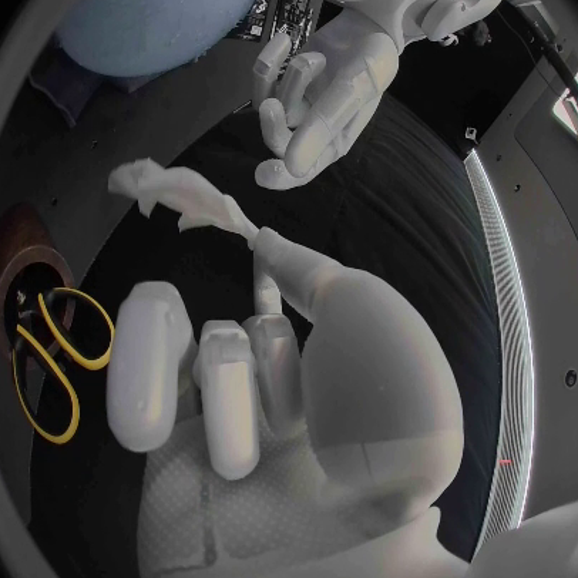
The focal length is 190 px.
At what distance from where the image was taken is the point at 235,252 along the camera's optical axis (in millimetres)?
547

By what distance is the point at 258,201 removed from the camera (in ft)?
2.073

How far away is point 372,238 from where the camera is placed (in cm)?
72.8

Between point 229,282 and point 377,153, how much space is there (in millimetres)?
1065

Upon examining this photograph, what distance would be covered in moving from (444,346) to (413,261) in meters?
0.352

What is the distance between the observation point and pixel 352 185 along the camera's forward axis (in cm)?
79.8

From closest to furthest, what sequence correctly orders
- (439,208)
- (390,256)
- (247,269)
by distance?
1. (247,269)
2. (390,256)
3. (439,208)

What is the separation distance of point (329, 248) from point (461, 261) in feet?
3.306

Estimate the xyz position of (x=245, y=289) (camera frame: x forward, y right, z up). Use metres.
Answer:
(0.524, -0.120, -0.001)

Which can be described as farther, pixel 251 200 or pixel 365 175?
pixel 365 175

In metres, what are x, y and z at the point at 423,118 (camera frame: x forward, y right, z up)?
(1.798, 1.737, 1.865)

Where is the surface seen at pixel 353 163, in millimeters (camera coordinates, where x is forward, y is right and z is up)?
(865, 319, 517)

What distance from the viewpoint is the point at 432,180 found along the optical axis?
1.134 m

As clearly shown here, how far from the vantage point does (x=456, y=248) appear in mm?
942

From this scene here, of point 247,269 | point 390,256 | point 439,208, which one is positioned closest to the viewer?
point 247,269

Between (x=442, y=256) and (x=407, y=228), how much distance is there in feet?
0.923

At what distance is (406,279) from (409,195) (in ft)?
1.649

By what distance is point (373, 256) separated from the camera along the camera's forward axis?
698 millimetres

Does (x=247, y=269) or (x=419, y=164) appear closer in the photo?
(x=247, y=269)

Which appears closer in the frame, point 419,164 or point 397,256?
point 397,256

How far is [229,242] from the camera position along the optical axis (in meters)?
0.549

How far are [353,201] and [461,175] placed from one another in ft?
6.620

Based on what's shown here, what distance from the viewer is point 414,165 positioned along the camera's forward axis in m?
1.111
